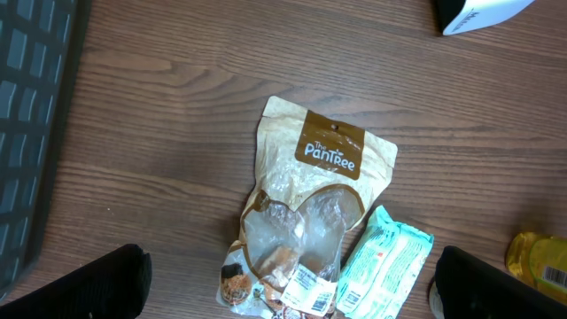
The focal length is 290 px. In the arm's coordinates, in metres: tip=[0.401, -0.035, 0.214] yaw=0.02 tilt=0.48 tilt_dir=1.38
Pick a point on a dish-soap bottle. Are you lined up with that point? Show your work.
Dish-soap bottle: at (536, 256)
Going straight down, the gripper lands at: (263, 195)
Offset right in the image ≈ 0.296 m
Offset up in the image ≈ -0.067 m
Image right, in the arm's axes = (cos(yaw), sin(yaw)) = (cos(0.02), sin(0.02)) = (1.000, 0.020)
Image up, in the arm's axes = (-sin(yaw), cos(yaw)) = (-0.020, 1.000)
Move = offset right × image right + offset up × image up = 0.296 × (1.000, 0.020) + (-0.067) × (-0.020, 1.000) = (0.297, -0.061) m
Goal = tip + move = (0.401, -0.035) + (0.297, -0.061) = (0.698, -0.096) m
Length of the move = √(0.297² + (-0.061)²) = 0.303 m
Lined up (within 0.02 m)? 0.303 ≥ 0.02, so no
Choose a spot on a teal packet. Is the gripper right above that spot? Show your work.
Teal packet: at (386, 260)
Going straight down, the gripper lands at: (263, 195)
Offset right in the image ≈ 0.130 m
Offset up in the image ≈ -0.070 m
Image right, in the arm's axes = (cos(yaw), sin(yaw)) = (cos(0.02), sin(0.02)) = (1.000, 0.020)
Image up, in the arm's axes = (-sin(yaw), cos(yaw)) = (-0.020, 1.000)
Move = offset right × image right + offset up × image up = 0.130 × (1.000, 0.020) + (-0.070) × (-0.020, 1.000) = (0.131, -0.067) m
Goal = tip + move = (0.401, -0.035) + (0.131, -0.067) = (0.532, -0.102) m
Length of the move = √(0.131² + (-0.067)²) = 0.147 m
Lined up (within 0.02 m)? 0.147 ≥ 0.02, so no
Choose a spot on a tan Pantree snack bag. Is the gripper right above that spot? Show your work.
Tan Pantree snack bag: at (325, 162)
Going straight down, the gripper lands at: (263, 195)
Offset right in the image ≈ 0.061 m
Offset up in the image ≈ 0.034 m
Image right, in the arm's axes = (cos(yaw), sin(yaw)) = (cos(0.02), sin(0.02)) = (1.000, 0.020)
Image up, in the arm's axes = (-sin(yaw), cos(yaw)) = (-0.020, 1.000)
Move = offset right × image right + offset up × image up = 0.061 × (1.000, 0.020) + 0.034 × (-0.020, 1.000) = (0.060, 0.035) m
Goal = tip + move = (0.401, -0.035) + (0.060, 0.035) = (0.461, 0.000) m
Length of the move = √(0.060² + 0.035²) = 0.069 m
Lined up (within 0.02 m)? 0.069 ≥ 0.02, so no
